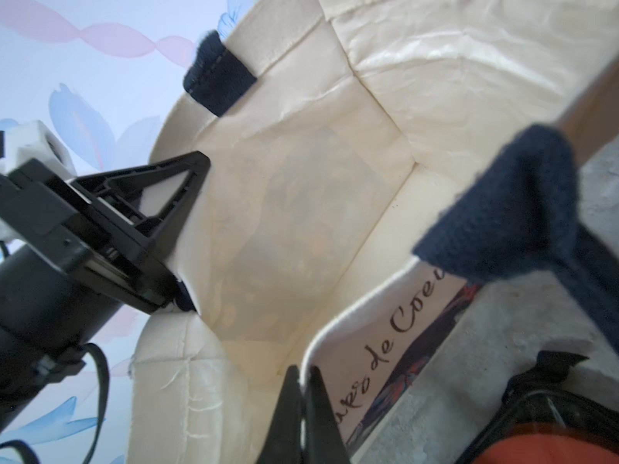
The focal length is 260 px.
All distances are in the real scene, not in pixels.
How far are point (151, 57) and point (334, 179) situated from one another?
25.9cm

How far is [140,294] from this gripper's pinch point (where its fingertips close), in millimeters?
126

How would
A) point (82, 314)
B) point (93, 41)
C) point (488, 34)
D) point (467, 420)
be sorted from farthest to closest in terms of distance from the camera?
1. point (93, 41)
2. point (467, 420)
3. point (82, 314)
4. point (488, 34)

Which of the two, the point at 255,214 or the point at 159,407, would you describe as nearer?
the point at 159,407

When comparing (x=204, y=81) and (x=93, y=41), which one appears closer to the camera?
(x=204, y=81)

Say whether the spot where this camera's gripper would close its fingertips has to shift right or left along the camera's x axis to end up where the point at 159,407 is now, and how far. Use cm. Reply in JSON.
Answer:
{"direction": "left", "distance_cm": 8.9}

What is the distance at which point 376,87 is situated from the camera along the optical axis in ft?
0.698

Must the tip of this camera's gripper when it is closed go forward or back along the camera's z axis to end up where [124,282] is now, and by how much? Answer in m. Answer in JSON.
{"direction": "forward", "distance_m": 0.055}

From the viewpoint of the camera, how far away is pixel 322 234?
11.35 inches

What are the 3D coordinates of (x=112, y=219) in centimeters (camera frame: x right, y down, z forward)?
(-11.0, -0.7, 14.7)

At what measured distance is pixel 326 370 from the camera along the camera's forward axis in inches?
3.57

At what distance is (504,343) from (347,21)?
0.874 ft

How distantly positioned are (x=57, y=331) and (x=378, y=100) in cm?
26.6

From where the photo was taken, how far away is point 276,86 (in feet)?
0.629

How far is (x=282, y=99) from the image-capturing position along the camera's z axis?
0.200 meters

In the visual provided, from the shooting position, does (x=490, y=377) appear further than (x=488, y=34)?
Yes

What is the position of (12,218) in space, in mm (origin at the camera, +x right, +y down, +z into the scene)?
(-130, -6, 115)

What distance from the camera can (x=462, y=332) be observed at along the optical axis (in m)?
0.254

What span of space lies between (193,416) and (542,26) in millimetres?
238

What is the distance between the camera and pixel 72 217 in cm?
12.3

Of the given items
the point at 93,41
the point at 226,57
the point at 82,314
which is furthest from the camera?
the point at 93,41

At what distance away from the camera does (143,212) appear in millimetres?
171

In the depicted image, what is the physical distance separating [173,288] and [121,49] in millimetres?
284

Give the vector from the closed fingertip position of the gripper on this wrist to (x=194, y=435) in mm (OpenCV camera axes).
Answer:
(-68, 58, 55)

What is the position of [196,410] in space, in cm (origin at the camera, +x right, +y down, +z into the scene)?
(-6.7, 9.8, 15.4)

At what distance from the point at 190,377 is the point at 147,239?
82 mm

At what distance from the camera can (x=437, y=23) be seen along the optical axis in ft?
0.449
